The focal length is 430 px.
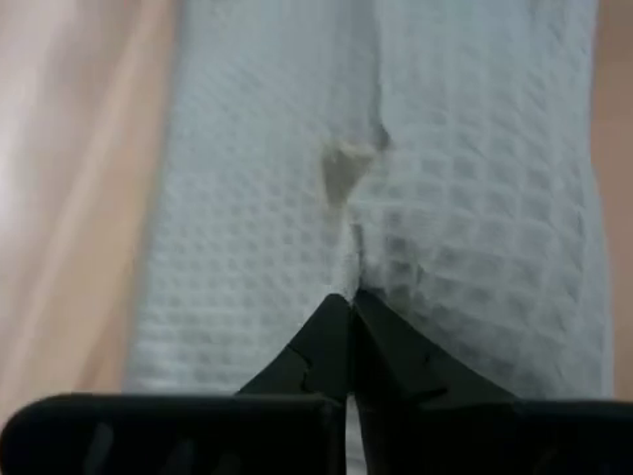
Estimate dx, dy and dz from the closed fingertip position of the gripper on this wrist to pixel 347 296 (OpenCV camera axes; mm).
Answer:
(0, -5, 0)

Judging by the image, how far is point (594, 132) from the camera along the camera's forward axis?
0.406 feet

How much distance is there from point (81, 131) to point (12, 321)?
0.277 ft

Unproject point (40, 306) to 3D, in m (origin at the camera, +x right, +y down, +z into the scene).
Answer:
(-0.111, 0.028, 0.168)

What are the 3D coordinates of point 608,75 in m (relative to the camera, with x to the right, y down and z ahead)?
(0.085, -0.047, 0.126)

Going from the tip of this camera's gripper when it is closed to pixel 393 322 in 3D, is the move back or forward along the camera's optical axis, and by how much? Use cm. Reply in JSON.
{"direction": "back", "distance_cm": 2.4}

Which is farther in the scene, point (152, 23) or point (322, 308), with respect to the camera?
point (152, 23)

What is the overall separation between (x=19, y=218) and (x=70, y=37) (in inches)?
3.44

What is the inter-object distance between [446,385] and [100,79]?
0.625 ft

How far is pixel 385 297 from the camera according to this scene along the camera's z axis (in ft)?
0.341

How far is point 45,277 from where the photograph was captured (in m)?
0.170

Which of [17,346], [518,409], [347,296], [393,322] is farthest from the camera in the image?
[17,346]

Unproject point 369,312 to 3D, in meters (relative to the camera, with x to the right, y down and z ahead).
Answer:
(0.011, 0.016, 0.092)

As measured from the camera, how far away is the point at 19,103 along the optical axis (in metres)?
0.197

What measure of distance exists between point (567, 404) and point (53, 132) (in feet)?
0.698

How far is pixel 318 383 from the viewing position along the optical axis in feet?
0.204

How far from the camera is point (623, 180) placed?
0.119 m

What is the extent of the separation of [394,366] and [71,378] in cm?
14.1

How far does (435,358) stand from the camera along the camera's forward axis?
2.78 inches

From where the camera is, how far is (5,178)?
0.189 meters

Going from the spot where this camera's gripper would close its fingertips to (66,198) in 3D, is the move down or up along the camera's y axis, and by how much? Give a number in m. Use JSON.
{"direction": "up", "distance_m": 0.037}

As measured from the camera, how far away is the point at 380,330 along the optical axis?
82 millimetres

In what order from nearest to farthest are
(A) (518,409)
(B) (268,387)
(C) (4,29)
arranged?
(A) (518,409)
(B) (268,387)
(C) (4,29)

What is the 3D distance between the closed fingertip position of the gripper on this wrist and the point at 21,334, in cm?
14.1

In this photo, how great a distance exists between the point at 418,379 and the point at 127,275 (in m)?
0.130

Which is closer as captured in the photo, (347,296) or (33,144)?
(347,296)

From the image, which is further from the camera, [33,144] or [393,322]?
[33,144]
